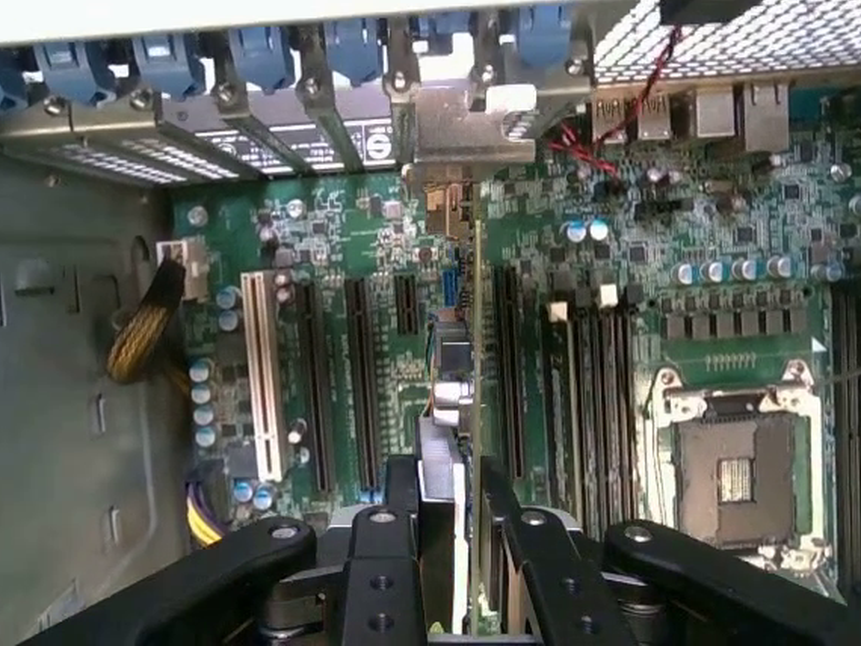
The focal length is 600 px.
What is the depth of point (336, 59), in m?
0.127
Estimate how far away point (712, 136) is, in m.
0.220
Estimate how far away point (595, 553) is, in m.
0.102
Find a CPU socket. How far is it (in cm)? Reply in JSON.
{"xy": [733, 473], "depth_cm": 25.4}
